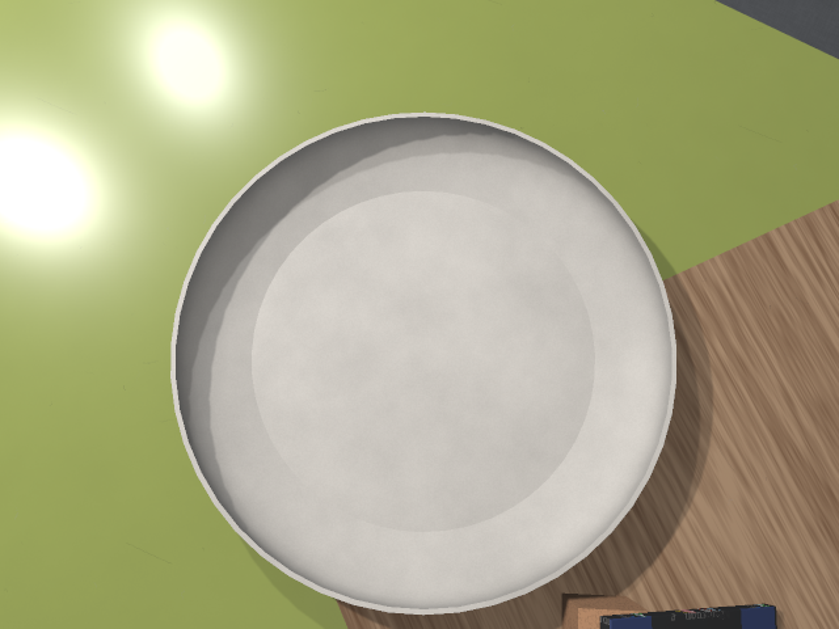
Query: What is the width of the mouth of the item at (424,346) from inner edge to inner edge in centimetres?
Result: 22.9
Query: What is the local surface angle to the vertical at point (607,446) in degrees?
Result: 66
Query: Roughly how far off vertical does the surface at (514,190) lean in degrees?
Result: 69
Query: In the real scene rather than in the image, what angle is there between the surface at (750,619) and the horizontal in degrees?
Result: 27
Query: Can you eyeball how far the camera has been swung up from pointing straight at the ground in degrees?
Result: 11
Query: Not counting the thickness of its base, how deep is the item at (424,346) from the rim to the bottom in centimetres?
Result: 2.4
